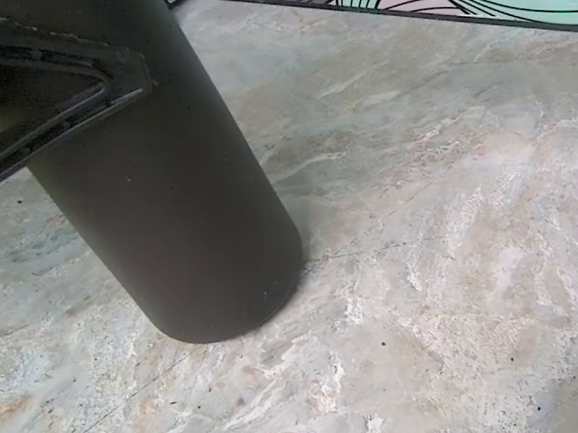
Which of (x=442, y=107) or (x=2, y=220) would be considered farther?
(x=2, y=220)

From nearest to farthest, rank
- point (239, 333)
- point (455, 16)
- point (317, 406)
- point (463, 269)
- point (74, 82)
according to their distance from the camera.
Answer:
point (74, 82) → point (317, 406) → point (463, 269) → point (239, 333) → point (455, 16)

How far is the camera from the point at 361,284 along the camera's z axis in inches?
13.50

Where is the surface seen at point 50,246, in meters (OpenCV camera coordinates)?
(-0.162, 0.021, 0.464)

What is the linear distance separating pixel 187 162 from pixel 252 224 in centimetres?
5.5

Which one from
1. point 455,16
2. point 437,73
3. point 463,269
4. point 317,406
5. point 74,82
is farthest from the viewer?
point 455,16

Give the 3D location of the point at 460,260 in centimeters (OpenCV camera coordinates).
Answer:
(11.2, 2.8, 32.7)

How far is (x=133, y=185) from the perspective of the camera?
272mm

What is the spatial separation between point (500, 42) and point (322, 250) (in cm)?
27.6

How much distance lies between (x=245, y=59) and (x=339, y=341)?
0.34 metres

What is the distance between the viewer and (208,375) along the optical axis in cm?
33.9

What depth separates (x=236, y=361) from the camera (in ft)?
1.11

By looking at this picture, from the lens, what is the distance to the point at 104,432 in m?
0.34

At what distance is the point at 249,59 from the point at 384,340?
13.83 inches

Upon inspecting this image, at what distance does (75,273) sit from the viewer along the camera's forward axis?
1.425ft

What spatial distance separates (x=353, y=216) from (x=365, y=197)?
0.062 feet

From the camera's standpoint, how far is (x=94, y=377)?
36.7cm

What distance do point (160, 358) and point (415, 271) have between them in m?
0.16

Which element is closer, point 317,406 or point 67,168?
point 67,168

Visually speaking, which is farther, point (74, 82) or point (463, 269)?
point (463, 269)

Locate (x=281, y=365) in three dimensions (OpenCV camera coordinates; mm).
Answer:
(-1, 82, 325)

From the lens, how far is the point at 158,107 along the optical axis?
0.26m

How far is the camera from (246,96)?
20.65 inches
